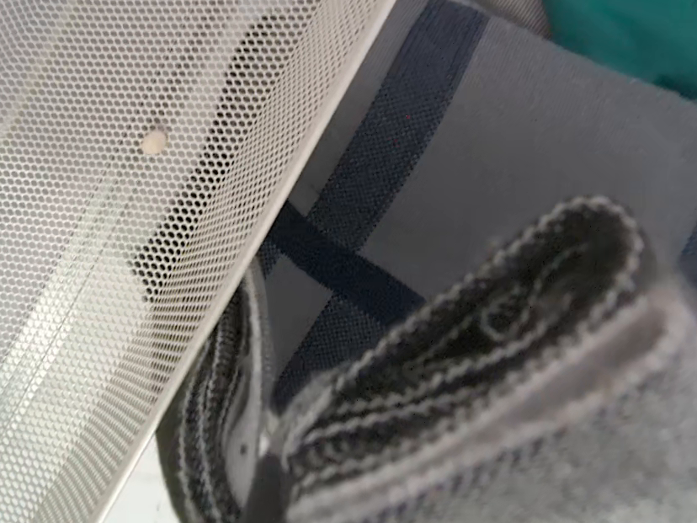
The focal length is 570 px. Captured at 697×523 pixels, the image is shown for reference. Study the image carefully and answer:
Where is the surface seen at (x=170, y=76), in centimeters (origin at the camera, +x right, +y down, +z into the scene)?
(-7.1, -7.0, 21.3)

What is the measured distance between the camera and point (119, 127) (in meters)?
0.219

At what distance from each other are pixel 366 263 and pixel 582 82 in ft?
0.404

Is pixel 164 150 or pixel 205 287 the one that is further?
pixel 164 150

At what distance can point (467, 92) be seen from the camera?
0.250m

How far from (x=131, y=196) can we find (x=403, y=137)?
0.389 ft

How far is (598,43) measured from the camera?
29.4 centimetres

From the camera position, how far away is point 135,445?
163 millimetres

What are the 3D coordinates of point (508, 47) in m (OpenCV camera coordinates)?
(0.072, -0.092, 0.252)

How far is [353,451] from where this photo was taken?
3.38 inches

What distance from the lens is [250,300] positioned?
0.539ft

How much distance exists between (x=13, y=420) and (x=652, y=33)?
1.130 feet

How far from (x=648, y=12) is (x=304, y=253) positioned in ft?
0.695

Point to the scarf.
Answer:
(517, 370)

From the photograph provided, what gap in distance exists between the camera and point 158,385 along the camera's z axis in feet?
0.551

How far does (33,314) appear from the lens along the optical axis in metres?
0.236

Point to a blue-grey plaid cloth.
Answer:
(559, 157)
